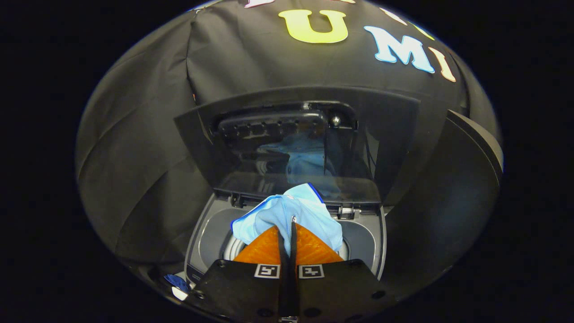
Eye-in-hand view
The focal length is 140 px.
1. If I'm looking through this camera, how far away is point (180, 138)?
That's 48.2 centimetres.
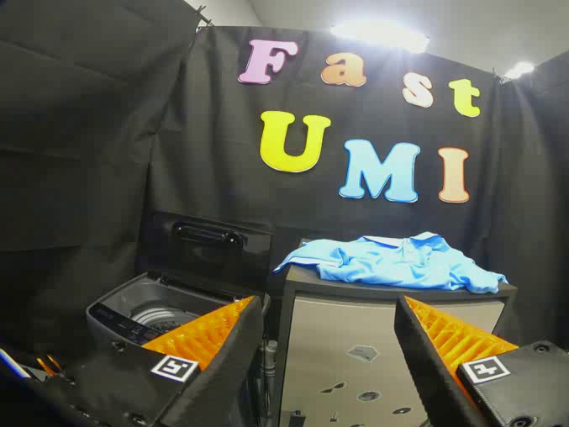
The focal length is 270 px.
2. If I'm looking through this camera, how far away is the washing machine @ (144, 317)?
That's 61.1 centimetres.
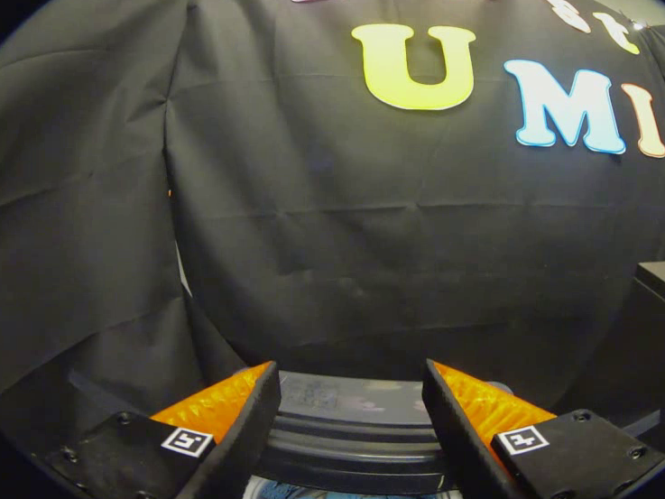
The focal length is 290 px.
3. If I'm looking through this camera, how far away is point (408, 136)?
That's 63.6 centimetres.
